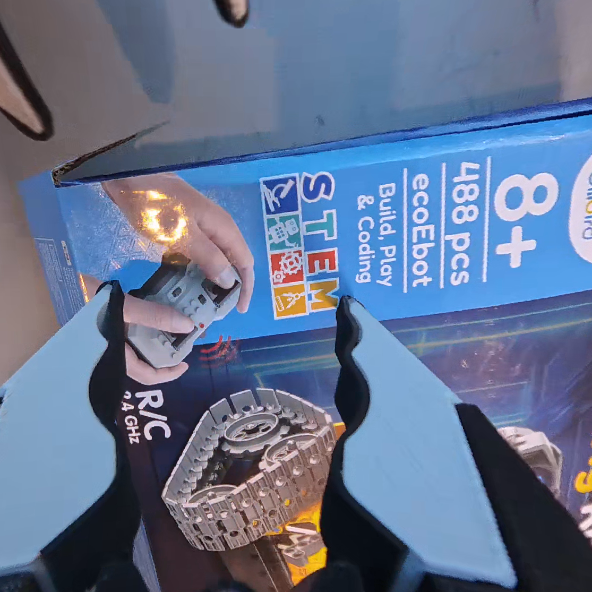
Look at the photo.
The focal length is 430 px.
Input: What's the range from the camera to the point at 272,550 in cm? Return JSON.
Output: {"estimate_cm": 18.3}
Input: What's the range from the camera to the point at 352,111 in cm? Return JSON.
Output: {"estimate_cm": 21.5}
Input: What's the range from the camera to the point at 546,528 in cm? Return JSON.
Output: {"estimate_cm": 6.9}
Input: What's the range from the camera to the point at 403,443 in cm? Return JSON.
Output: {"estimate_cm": 8.1}
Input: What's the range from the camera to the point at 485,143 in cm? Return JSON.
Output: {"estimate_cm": 15.4}
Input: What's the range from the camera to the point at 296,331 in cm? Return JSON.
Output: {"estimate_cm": 15.8}
